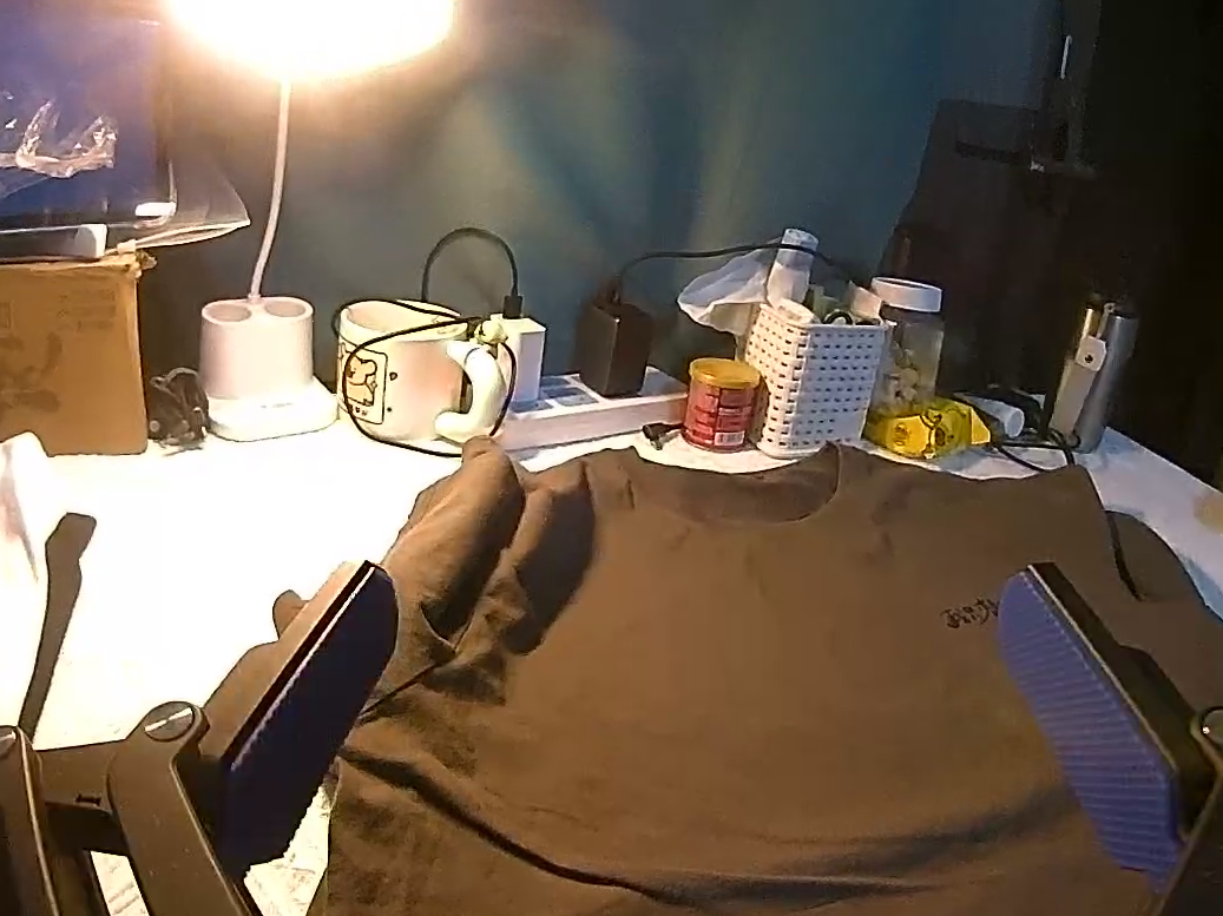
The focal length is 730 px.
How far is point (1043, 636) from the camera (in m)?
0.089
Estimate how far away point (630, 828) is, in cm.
22.4
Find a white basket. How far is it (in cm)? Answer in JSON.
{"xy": [820, 368], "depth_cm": 57.0}
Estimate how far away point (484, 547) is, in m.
0.326
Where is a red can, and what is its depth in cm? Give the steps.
Pixel: (721, 395)
Edges: (717, 449), (727, 358)
Size in pixels = sqrt((727 - 717)**2 + (449 - 358)**2) = 92 px
True size ~ 7.3 cm
Distance from the camera = focal length * true size / size in pixels = 730 * 7.3 / 92 = 57.9 cm
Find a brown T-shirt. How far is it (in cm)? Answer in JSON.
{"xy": [695, 768], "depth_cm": 26.1}
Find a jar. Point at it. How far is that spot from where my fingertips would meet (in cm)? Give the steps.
Where the fingertips would meet: pixel (699, 551), depth ~ 13.1 cm
Jar: pixel (912, 304), depth ~ 60.2 cm
Forward = object depth - fingertip depth = 60.2 - 13.1 = 47.1 cm
Right of the fingertips ~ 18.0 cm
Down from the fingertips ~ -8.4 cm
Straight-line distance = sqrt(forward**2 + right**2 + down**2) = sqrt(47.1**2 + 18.0**2 + (-8.4)**2) = 51.1 cm
